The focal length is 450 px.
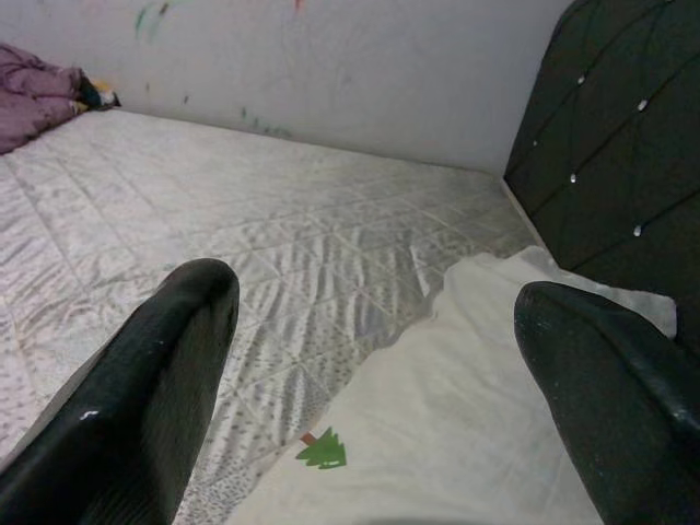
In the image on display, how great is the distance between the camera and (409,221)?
1.036 metres

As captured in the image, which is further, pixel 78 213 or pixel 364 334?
pixel 78 213

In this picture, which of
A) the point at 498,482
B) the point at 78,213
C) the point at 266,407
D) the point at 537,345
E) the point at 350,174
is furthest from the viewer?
the point at 350,174

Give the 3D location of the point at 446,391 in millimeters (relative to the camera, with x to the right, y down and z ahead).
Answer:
(87, 123, 416)

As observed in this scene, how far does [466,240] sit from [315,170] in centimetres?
45.8

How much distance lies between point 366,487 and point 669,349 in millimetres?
327

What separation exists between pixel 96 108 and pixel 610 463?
1571mm

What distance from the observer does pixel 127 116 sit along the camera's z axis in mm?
1335

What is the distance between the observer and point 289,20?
4.048 feet

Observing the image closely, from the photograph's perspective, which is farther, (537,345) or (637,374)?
(537,345)

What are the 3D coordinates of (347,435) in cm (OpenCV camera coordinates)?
(-0.6, 15.6, 39.4)

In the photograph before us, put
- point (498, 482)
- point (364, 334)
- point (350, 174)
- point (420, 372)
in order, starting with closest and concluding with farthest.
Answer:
point (498, 482), point (420, 372), point (364, 334), point (350, 174)

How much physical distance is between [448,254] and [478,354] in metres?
0.500

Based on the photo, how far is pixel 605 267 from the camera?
2.586ft

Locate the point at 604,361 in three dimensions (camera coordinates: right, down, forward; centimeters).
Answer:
(4.0, 1.6, 7.1)

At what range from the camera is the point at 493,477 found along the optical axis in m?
0.344

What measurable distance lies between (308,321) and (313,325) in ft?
0.041

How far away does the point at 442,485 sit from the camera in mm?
341

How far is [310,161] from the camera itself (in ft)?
4.121

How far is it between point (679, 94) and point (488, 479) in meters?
0.669

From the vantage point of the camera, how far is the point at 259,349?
0.627 m

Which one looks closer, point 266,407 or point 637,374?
point 637,374

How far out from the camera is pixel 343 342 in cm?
66.6
